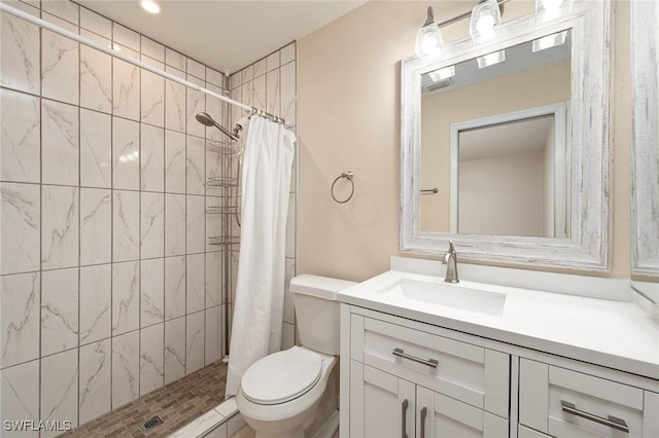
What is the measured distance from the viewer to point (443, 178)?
1349mm

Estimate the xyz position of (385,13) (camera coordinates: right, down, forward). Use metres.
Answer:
(0.31, -1.14, 1.48)

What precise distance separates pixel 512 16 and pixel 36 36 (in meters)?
2.33

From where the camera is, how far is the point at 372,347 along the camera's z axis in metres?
0.98

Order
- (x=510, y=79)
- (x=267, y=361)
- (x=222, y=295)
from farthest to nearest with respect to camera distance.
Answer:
(x=222, y=295) > (x=267, y=361) > (x=510, y=79)

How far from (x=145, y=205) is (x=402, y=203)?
1669 millimetres

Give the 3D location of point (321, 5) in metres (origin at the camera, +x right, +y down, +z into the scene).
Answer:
(-0.05, -1.26, 1.58)

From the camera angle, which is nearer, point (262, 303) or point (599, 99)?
point (599, 99)

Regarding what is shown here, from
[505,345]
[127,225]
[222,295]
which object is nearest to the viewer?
[505,345]

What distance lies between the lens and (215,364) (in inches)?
84.8

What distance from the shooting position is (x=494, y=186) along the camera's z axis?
4.01 ft

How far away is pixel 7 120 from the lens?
1.30 m

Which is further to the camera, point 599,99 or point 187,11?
point 187,11

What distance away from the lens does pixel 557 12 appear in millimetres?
1031

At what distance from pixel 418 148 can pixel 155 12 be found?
176 centimetres

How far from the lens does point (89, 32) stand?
1567mm

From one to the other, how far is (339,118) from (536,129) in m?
1.01

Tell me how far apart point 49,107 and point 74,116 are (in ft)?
0.33

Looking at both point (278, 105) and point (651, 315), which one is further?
point (278, 105)

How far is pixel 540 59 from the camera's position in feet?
3.62

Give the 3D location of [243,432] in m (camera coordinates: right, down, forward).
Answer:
(-0.48, 1.19, 1.49)

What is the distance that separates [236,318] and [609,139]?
1.91 meters

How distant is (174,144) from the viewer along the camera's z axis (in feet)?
6.37
